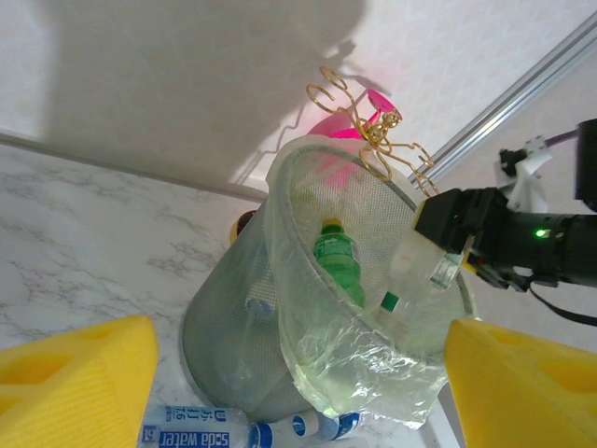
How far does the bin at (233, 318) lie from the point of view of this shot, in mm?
Somewhere near 375 mm.

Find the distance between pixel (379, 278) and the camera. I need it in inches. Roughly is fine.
Depth: 19 in.

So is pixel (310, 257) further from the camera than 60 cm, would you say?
No

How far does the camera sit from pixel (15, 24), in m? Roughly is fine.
0.41 m.

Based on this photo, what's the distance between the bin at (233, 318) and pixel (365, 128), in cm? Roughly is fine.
I'd say 32 cm.

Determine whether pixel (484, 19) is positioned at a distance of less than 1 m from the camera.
Yes

